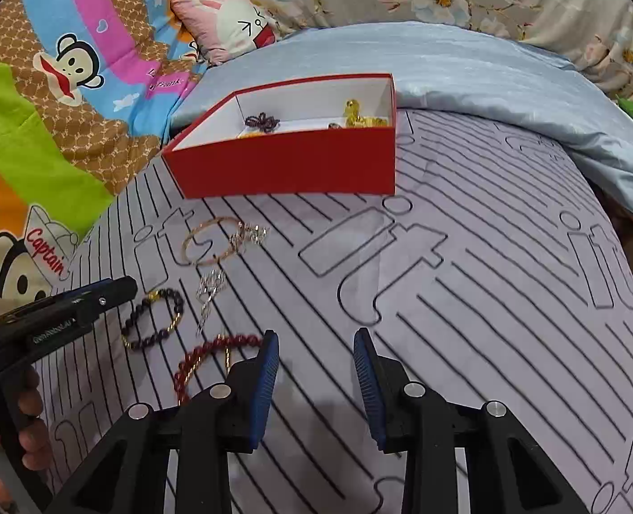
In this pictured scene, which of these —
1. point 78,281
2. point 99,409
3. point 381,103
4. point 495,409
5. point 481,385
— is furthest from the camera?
point 381,103

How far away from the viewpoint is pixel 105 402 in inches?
6.01

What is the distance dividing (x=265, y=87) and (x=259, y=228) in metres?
0.24

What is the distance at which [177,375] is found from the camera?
158 mm

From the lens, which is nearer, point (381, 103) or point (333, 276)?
point (333, 276)

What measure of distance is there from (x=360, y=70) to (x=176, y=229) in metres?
0.40

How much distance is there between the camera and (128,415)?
5.8cm

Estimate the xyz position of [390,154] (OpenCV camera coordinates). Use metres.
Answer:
(0.058, -0.080, 0.201)

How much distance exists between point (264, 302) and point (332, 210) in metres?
0.10

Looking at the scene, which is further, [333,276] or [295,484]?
[333,276]

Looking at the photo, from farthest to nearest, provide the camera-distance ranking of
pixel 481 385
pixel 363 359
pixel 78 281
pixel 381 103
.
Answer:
pixel 381 103 → pixel 78 281 → pixel 481 385 → pixel 363 359

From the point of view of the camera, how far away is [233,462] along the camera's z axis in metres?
0.12

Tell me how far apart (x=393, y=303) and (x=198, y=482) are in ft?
0.49

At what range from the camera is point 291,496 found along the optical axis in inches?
4.21

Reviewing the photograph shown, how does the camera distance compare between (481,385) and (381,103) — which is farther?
(381,103)

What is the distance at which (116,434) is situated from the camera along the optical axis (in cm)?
4.9

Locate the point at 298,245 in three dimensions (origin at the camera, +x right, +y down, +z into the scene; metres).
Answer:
(-0.014, -0.009, 0.215)

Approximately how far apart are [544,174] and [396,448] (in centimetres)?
31.7

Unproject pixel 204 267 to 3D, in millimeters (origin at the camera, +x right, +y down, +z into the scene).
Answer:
(-94, 8, 220)

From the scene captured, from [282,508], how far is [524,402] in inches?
5.86

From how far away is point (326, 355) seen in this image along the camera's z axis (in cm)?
15.9

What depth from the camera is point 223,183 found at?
261 millimetres

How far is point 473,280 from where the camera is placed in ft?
0.55
